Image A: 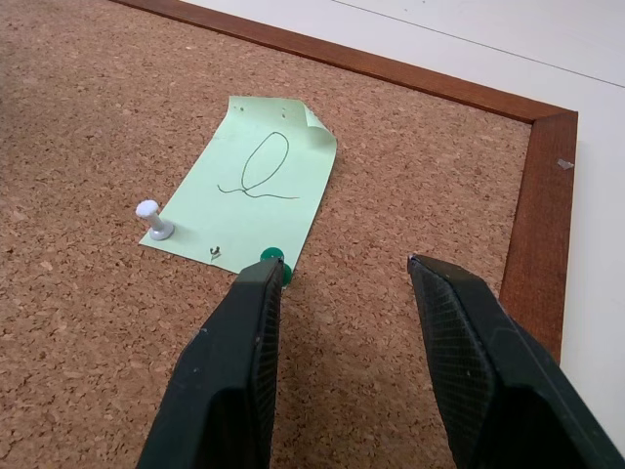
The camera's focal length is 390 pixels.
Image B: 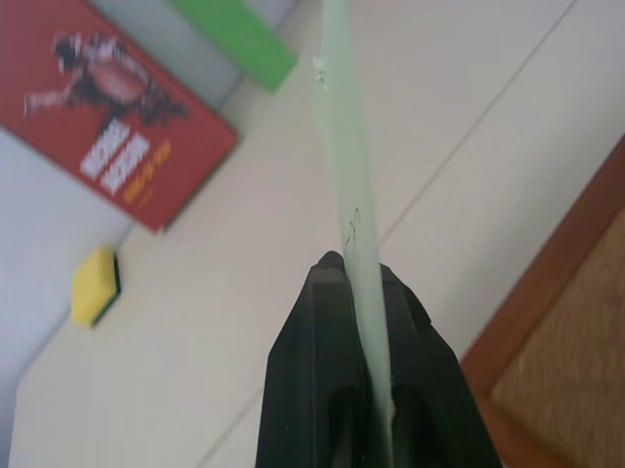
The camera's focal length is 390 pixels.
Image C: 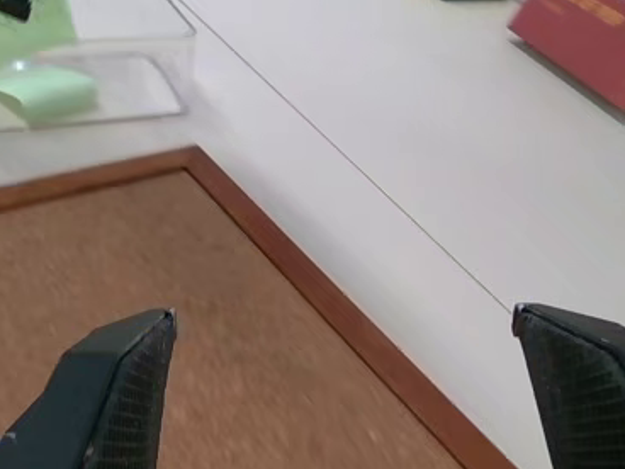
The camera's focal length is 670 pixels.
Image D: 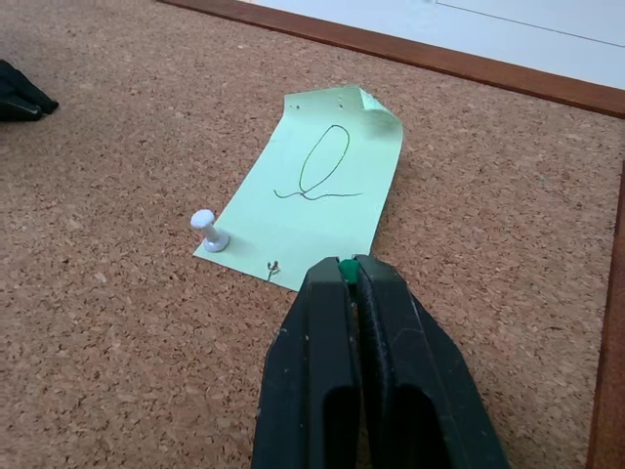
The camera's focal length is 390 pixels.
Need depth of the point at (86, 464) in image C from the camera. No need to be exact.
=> 0.06 meters
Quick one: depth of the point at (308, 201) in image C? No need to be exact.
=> 0.38 meters
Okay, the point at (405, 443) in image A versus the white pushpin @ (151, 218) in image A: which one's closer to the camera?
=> the point at (405, 443) in image A
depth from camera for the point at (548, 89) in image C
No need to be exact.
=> 0.58 meters
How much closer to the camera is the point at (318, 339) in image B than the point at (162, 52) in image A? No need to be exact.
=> 0.13 meters
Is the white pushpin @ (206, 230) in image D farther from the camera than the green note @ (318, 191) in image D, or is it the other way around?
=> the green note
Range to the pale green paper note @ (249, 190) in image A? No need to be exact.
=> 0.14 meters
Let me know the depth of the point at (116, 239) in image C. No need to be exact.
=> 0.31 meters
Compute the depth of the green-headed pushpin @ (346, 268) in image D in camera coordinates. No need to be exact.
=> 0.10 meters
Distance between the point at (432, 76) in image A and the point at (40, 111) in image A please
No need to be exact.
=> 0.18 meters
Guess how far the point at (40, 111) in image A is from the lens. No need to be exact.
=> 0.16 meters
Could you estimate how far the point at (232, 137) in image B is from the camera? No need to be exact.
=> 0.45 meters
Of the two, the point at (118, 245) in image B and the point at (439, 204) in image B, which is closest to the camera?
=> the point at (439, 204) in image B
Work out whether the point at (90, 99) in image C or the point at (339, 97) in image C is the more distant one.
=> the point at (339, 97) in image C
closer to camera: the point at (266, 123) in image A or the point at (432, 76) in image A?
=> the point at (266, 123) in image A
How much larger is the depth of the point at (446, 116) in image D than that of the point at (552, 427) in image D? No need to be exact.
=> 0.07 meters
